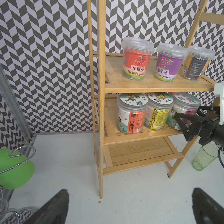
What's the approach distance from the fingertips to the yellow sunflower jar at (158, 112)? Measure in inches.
9.9 in.
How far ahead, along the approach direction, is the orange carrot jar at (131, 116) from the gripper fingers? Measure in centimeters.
22.0 cm.
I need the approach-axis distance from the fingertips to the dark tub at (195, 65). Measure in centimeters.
26.0 cm.
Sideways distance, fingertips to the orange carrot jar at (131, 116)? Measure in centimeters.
Right: 1.7 cm.
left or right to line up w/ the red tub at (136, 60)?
Right.
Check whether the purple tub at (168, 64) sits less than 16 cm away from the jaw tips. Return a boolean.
False
